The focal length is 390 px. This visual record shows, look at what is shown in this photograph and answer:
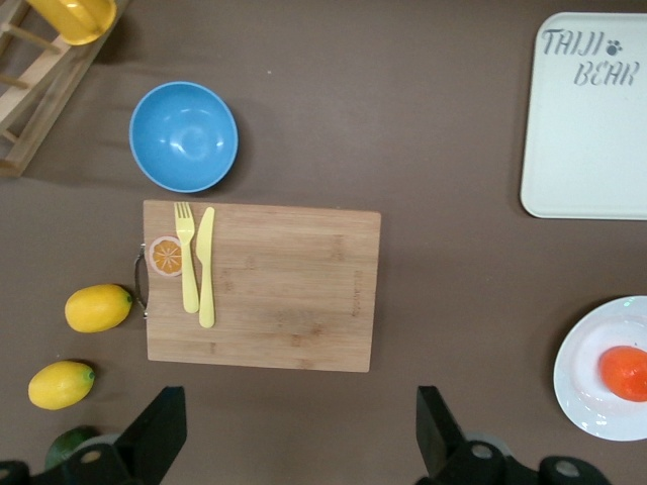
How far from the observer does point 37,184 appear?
1.787 feet

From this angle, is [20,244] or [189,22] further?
[20,244]

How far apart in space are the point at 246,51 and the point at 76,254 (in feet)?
1.23

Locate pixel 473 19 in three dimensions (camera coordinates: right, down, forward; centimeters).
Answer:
(19.3, -29.9, 51.0)

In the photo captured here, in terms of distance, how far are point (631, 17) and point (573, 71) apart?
92 millimetres

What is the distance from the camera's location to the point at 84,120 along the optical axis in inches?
20.90

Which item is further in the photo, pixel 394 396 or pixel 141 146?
pixel 394 396

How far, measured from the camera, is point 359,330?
569 mm

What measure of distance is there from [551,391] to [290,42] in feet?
2.09

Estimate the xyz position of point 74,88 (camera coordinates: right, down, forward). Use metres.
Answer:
(-0.338, -0.212, 0.519)

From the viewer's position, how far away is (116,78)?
52.2 centimetres

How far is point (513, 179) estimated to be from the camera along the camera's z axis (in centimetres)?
54.4

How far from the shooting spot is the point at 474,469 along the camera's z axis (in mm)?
96

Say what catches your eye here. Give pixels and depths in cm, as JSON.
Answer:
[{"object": "orange", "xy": [625, 372], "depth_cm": 54.1}, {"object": "plate", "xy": [580, 390], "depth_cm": 59.0}]

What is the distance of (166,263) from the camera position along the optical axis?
54.8 centimetres

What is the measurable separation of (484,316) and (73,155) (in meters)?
0.63

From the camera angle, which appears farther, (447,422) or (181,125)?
(181,125)

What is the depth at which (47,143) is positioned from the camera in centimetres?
53.6
